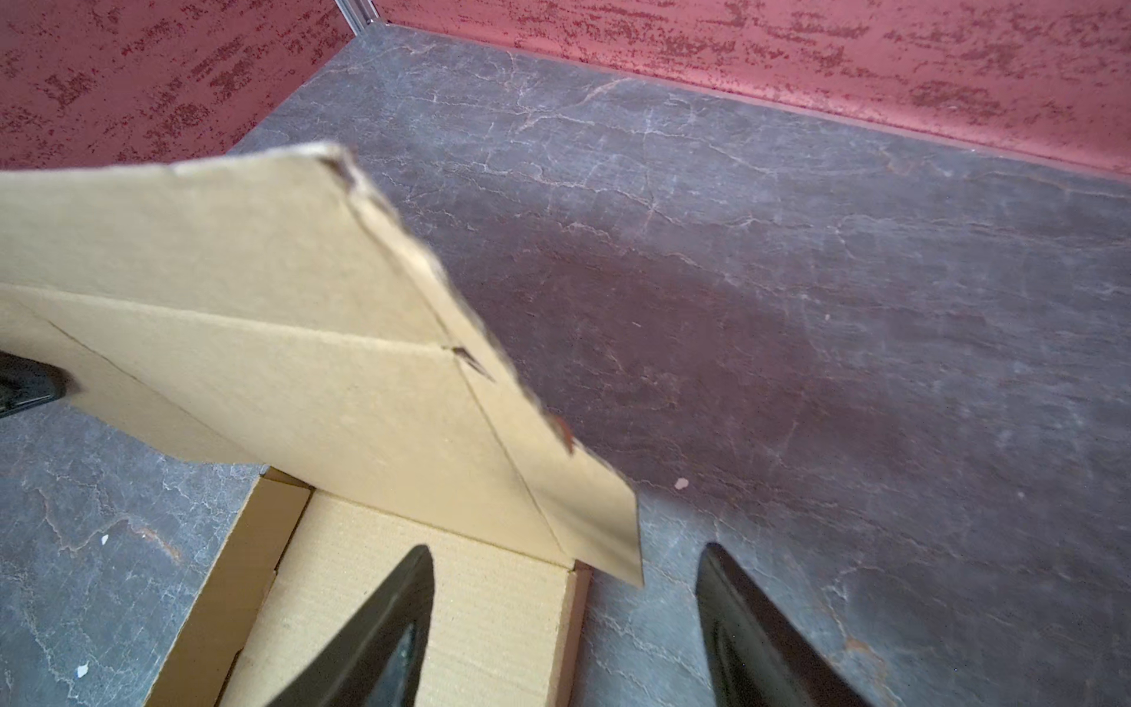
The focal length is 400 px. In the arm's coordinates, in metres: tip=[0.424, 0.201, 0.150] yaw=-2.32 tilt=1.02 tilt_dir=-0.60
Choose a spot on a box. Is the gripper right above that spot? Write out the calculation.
Box: at (249, 320)
Going straight down, the gripper lands at: (618, 582)
Gap right in the picture: about -0.059 m
Gap up in the picture: about 0.046 m
Picture right, in the arm's axes = (cos(yaw), sin(yaw)) = (cos(-2.32), sin(-2.32)) = (-0.681, -0.732)
Picture up, in the arm's axes = (-sin(yaw), cos(yaw)) = (0.732, -0.681)
Move = gap right * picture right + gap up * picture up = -0.059 * (-0.681, -0.732) + 0.046 * (0.732, -0.681) = (0.074, 0.012) m
Target = tip + move = (0.424, 0.201) + (0.074, 0.012) = (0.498, 0.213) m
Length of the move = sqrt(0.074^2 + 0.012^2) = 0.075 m
Lined up (within 0.02 m)? 0.075 >= 0.02, so no
